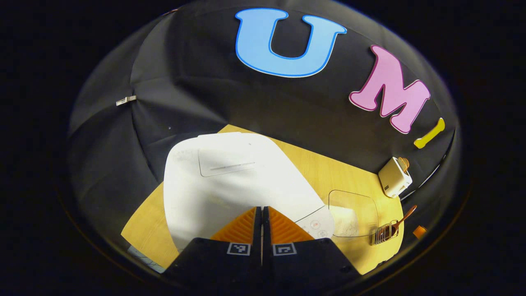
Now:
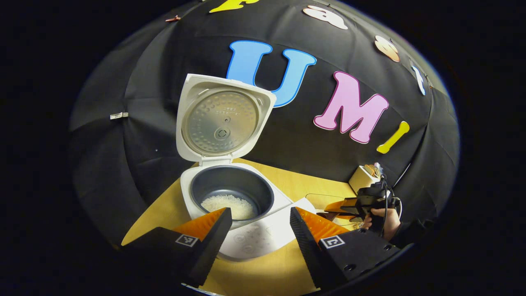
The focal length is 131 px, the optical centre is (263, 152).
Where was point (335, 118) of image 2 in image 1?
[376, 98]
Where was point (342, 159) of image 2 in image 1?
[375, 147]
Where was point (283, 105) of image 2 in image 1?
[311, 75]
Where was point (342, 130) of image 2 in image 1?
[383, 114]
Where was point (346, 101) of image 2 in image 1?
[388, 80]
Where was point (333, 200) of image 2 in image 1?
[358, 194]
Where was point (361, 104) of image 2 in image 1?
[404, 87]
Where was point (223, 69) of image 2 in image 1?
[231, 39]
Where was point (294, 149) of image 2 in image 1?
[323, 129]
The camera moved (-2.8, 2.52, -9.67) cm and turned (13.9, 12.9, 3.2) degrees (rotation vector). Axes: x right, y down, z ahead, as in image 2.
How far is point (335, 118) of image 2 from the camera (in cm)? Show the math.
Same point in image 1: (376, 98)
Lens distortion: too large to triangulate
Depth ≈ 50.1 cm
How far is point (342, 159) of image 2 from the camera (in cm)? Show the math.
Same point in image 1: (375, 147)
Lens distortion: too large to triangulate
Depth ≈ 65.0 cm
